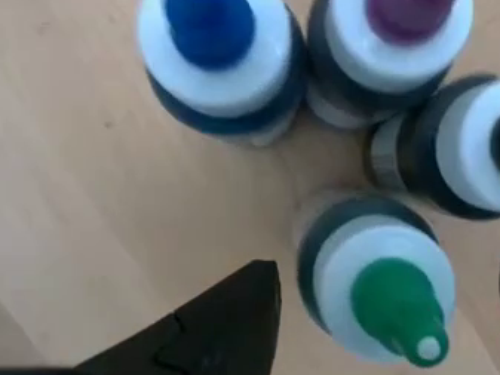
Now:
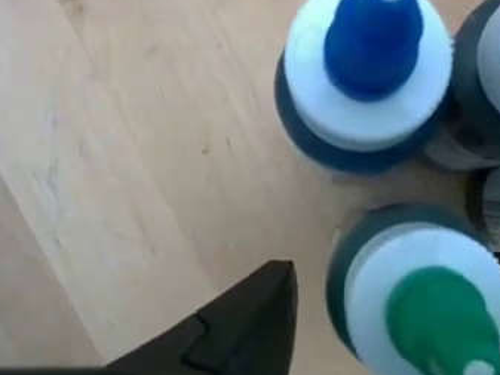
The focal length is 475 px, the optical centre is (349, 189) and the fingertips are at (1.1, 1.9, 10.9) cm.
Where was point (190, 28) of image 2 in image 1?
[80, 1]
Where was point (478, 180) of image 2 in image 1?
[371, 139]
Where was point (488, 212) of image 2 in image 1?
[376, 168]
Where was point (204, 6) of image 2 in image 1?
out of view
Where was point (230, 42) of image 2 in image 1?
[123, 13]
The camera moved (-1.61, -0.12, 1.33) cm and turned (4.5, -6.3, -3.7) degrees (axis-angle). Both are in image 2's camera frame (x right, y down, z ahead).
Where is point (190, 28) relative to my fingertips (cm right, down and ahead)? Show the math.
Same point in image 1: (80, 1)
Lens distortion: small, but the point shifts too little to triangulate reliably
Estimated depth ≈ 17.7 cm
Right of the camera = (x − centre x) × depth ÷ focal length = (190 − 349) × 17.7 ÷ 475 = -5.9 cm
Down from the camera = (y − centre y) × depth ÷ focal length = (28 − 189) × 17.7 ÷ 475 = -6.0 cm
Offset = (right, down, depth) − fingertips = (-5.9, -6.0, 17.7) − (1.1, 1.9, 10.9) = (-7.0, -7.9, 6.8) cm
If I closed now, would that point be between the fingertips? no
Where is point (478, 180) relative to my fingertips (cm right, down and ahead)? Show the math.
Same point in image 1: (371, 139)
Lens distortion: small
Without the rotation = (371, 139) rotated by (-4.5, 6.3, 3.7) degrees = (426, 179)
Disparity in x = 426 − 478 = -52 px
Pixels from centre = 426 − 349 = 77 px
Depth = (focal length × move right − pixels from centre × move ahead) ÷ disparity = (475 × (-1.61) − 77 × 1.33) ÷ (-52) = (-764.75 − 102.41) ÷ (-52) = -867.16 ÷ (-52) = 16.7 cm
Right of the camera = (x − centre x) × depth ÷ focal length = (478 − 349) × 16.7 ÷ 475 = 4.5 cm
Down from the camera = (y − centre y) × depth ÷ focal length = (180 − 189) × 16.7 ÷ 475 = -0.3 cm
Offset = (right, down, depth) − fingertips = (4.5, -0.3, 16.7) − (1.1, 1.9, 10.9) = (3.4, -2.2, 5.8) cm
If I closed now, would that point be between the fingertips? no
